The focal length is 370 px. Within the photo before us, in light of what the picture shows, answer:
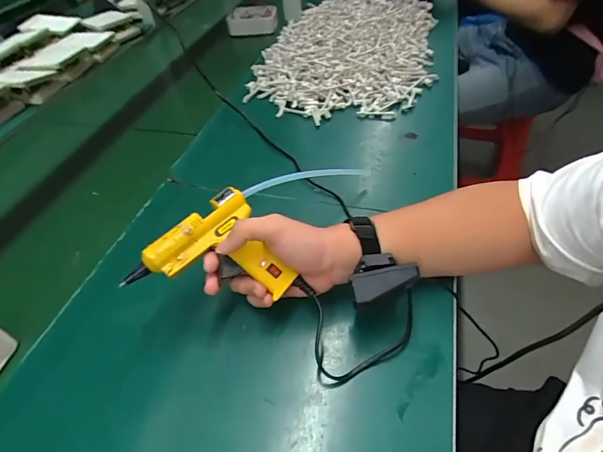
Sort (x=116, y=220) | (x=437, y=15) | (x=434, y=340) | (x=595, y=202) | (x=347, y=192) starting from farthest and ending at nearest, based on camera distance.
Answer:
(x=437, y=15)
(x=116, y=220)
(x=347, y=192)
(x=434, y=340)
(x=595, y=202)

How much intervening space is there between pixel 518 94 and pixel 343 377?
41.43 inches

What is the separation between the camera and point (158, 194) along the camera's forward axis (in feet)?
1.913

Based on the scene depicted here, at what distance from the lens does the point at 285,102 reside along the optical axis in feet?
2.313

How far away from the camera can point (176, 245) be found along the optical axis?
369 millimetres

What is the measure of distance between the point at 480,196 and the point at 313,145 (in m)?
0.321

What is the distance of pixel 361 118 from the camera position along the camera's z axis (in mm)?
674

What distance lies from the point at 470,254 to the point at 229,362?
301 mm

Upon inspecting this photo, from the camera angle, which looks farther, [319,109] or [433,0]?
[433,0]

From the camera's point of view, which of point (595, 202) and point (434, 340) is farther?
point (434, 340)

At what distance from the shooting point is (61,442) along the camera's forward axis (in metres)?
0.389

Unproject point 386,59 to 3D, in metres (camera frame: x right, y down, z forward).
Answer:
(0.183, -0.359, 0.796)

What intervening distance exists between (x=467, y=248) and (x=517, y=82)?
875 millimetres

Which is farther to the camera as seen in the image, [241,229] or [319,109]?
[319,109]

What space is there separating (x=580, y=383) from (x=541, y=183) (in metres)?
0.203

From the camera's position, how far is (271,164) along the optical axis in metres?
0.615

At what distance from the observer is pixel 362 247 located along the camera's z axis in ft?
1.227

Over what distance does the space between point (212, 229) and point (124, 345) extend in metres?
0.173

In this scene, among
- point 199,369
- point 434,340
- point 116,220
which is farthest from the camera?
point 116,220

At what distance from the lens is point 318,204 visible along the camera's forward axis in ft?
1.759

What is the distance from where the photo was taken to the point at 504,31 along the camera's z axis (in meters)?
1.107

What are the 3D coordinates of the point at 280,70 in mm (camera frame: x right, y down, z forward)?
(-45, -334, 794)

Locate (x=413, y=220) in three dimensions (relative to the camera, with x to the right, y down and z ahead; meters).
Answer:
(0.126, -0.006, 0.415)
